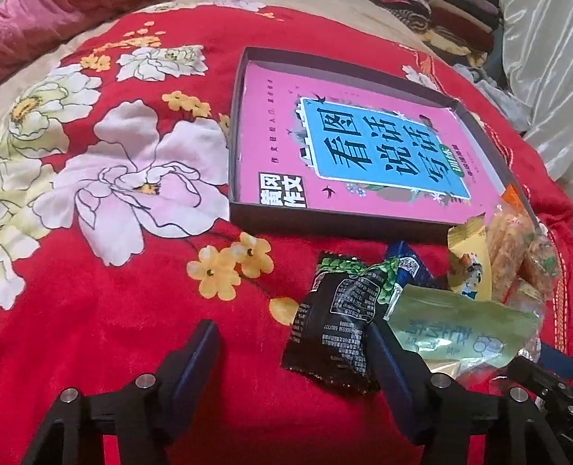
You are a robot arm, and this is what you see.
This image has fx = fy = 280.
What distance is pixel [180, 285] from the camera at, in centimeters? Approximately 13.1 cm
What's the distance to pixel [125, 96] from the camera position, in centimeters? Approximately 19.3 cm
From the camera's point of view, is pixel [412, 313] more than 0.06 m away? Yes
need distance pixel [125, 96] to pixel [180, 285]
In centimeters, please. Approximately 17.8 cm
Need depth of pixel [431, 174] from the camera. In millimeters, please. Approximately 243 mm
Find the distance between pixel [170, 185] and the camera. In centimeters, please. Approximately 18.1 cm
